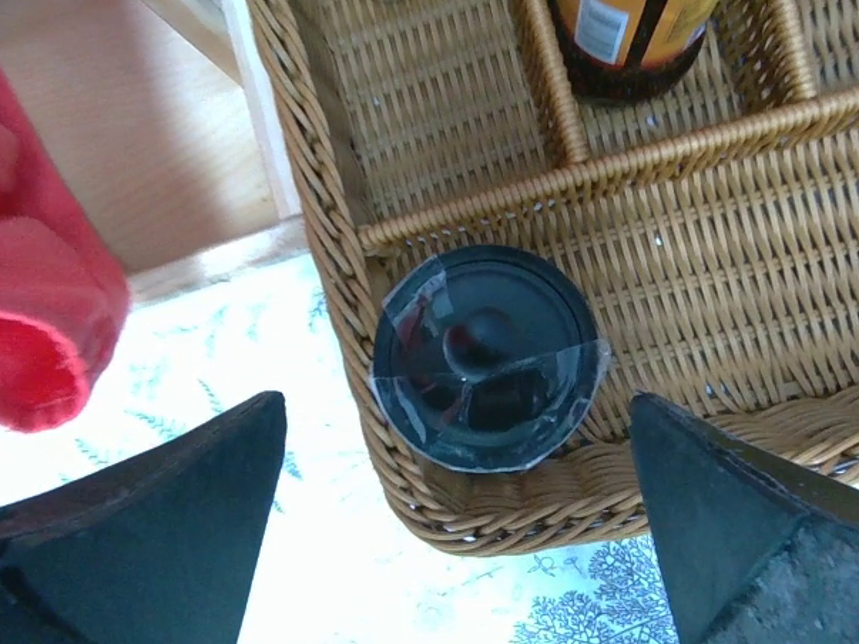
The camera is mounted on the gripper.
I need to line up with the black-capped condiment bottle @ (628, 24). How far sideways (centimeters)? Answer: right 5.5
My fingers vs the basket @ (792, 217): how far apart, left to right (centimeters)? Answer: right 14.5
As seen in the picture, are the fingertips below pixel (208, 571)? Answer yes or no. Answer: No.
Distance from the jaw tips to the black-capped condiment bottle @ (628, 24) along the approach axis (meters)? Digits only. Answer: 0.124
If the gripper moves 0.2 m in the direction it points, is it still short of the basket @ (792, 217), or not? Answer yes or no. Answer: No.
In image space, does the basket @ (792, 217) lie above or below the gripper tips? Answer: Above.
